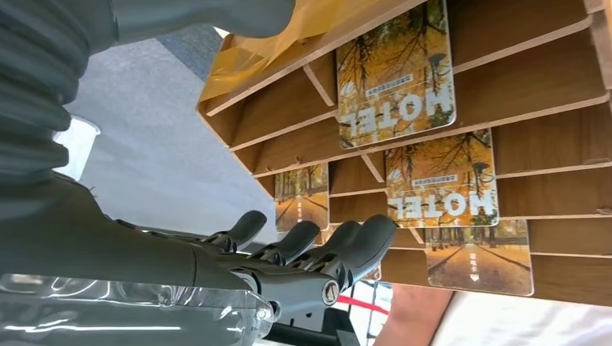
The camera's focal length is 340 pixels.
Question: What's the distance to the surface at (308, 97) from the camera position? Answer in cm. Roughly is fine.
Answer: 18

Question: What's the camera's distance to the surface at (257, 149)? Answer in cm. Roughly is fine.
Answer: 23

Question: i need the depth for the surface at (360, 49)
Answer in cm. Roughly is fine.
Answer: 15

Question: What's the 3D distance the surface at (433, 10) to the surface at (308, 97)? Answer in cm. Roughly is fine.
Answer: 7

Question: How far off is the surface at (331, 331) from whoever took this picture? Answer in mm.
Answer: 999

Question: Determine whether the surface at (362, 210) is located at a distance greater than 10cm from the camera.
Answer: Yes.

